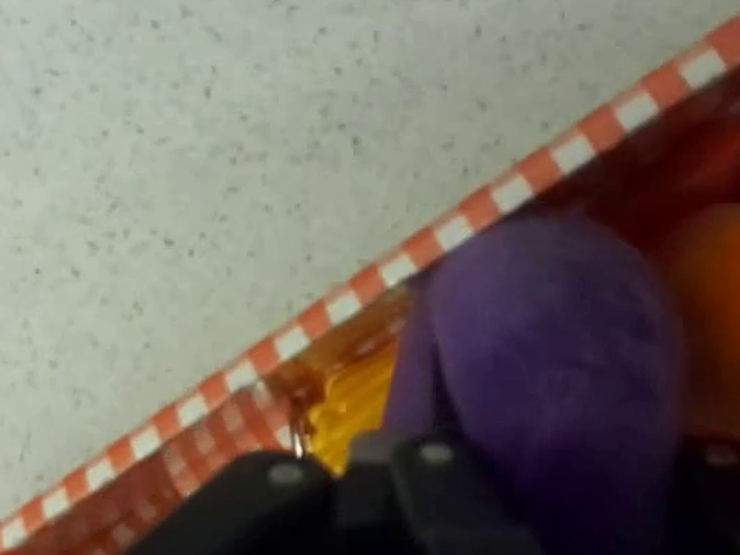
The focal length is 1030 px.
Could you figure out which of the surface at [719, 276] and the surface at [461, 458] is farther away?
the surface at [719, 276]
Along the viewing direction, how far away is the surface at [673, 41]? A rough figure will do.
9 in
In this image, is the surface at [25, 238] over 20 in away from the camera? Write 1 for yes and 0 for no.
0
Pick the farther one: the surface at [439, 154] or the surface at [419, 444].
the surface at [439, 154]
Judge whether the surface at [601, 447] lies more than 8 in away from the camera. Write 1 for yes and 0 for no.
0
